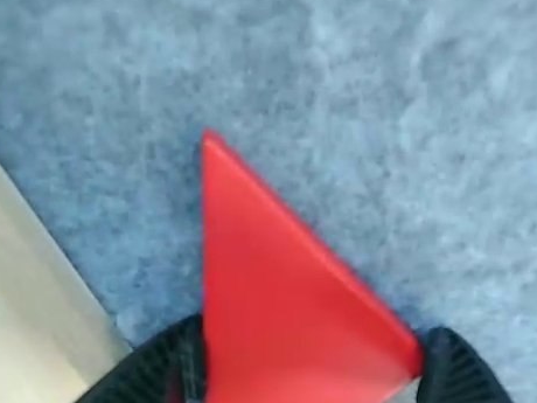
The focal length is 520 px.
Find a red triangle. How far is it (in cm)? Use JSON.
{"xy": [308, 352], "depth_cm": 11.1}
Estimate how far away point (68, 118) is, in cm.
10.4
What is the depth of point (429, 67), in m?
0.098
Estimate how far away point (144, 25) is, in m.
0.097
